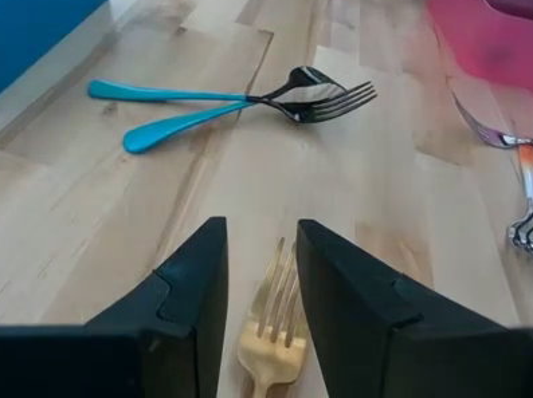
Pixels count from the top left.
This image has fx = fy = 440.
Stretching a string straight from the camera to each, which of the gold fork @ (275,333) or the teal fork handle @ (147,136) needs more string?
the teal fork handle

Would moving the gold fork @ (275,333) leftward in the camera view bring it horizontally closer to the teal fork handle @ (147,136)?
yes

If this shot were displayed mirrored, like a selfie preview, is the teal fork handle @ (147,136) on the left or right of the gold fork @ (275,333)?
right

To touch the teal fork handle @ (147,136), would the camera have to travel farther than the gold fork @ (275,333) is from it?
yes

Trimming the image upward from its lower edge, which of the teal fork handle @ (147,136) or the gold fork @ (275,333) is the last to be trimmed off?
the teal fork handle

